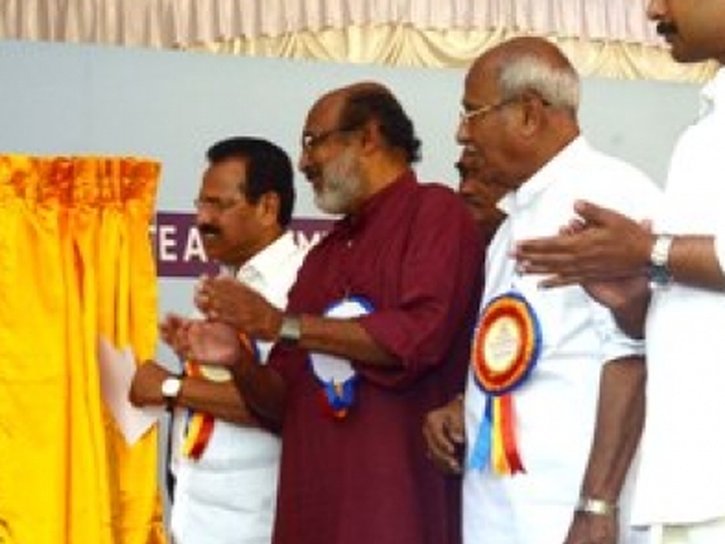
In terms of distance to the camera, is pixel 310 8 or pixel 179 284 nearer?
pixel 179 284

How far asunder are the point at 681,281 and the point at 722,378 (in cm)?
13

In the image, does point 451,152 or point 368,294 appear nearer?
point 368,294

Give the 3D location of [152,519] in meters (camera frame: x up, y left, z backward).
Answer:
(-0.46, 0.39, -3.36)

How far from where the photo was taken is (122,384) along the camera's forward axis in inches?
133

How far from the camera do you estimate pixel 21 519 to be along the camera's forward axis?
10.7 ft

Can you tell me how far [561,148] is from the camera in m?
2.84

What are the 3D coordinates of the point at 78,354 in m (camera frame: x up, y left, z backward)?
(-0.15, 0.52, -3.32)

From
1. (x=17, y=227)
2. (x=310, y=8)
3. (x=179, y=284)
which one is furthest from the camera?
(x=310, y=8)

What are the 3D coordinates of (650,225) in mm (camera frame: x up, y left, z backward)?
(60, -373, -2368)

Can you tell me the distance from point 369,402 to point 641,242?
0.89 meters

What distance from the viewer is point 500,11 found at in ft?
27.9

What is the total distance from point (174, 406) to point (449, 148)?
2555mm

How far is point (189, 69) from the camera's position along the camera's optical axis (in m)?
5.59

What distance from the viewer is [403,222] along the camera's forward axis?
10.0 feet

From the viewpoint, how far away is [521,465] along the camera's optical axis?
106 inches

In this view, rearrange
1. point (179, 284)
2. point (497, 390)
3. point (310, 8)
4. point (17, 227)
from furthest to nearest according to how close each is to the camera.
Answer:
point (310, 8) > point (179, 284) > point (17, 227) > point (497, 390)

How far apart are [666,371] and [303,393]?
1.00 metres

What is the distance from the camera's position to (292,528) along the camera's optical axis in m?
3.03

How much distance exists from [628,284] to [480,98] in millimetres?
635

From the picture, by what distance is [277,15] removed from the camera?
27.3 ft

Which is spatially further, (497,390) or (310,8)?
(310,8)

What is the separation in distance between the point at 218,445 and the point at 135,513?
204 mm
